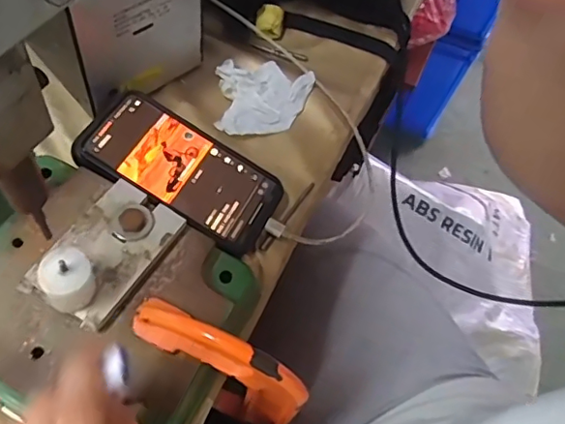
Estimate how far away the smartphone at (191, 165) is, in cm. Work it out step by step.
Edge pixels: (91, 124), (265, 225)
Physical size across the view ≈ 16.9 cm
Size in the image = √((265 − 91)² + (225 − 124)²) = 201 px
Focal length ≈ 540 px
Depth = focal length × physical size / size in the image = 540 × 16.9 / 201 = 45.4 cm
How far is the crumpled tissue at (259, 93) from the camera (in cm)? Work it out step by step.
Edge pixels: (219, 84), (315, 84)
Physical size across the view ≈ 9.2 cm
Size in the image = 315 − 219 = 96 px
Depth = focal length × physical size / size in the image = 540 × 9.2 / 96 = 51.8 cm
